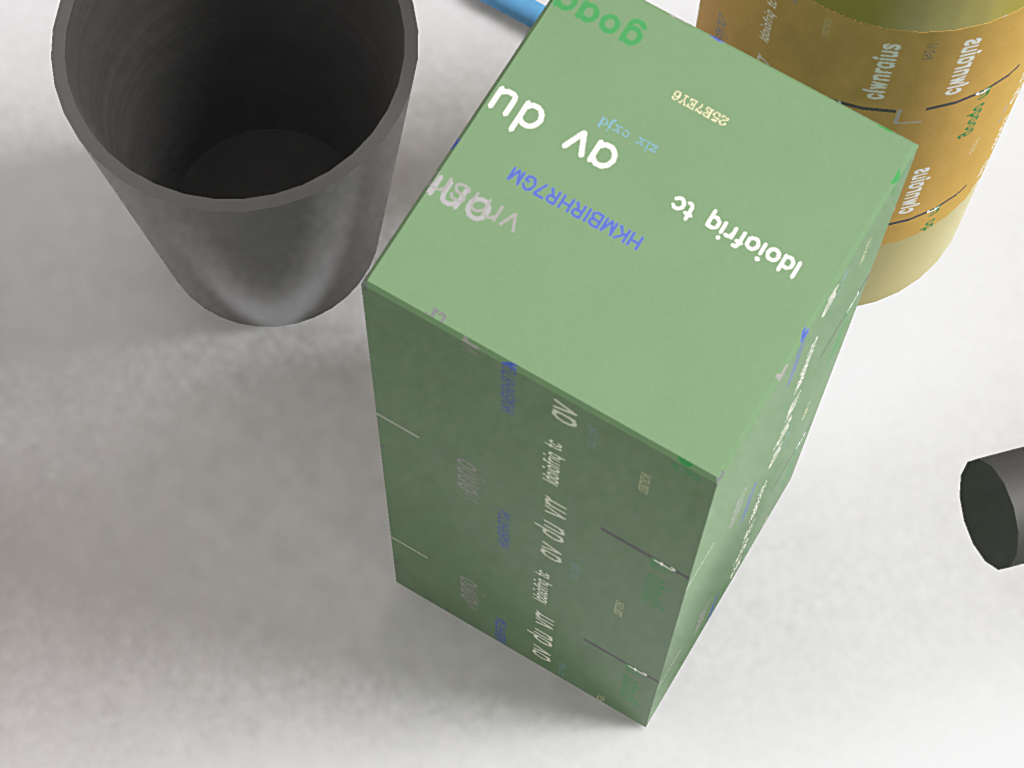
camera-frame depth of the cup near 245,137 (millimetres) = 650
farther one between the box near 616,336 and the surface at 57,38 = surface at 57,38
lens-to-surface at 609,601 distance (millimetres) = 522
